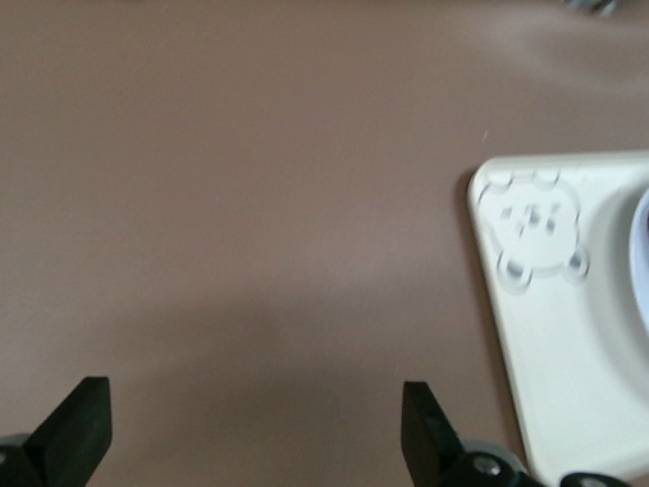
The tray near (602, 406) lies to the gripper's right.
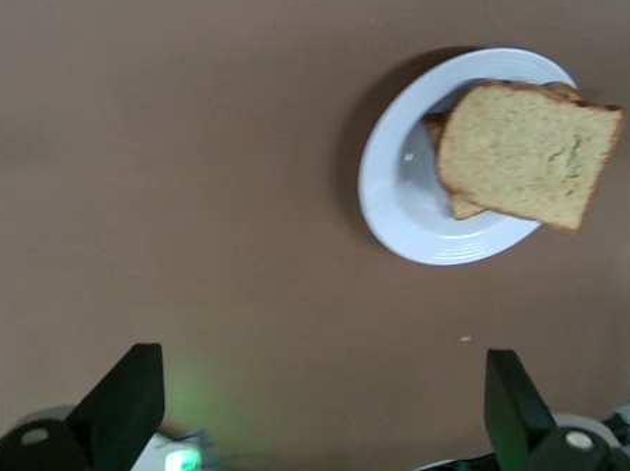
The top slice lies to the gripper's right.
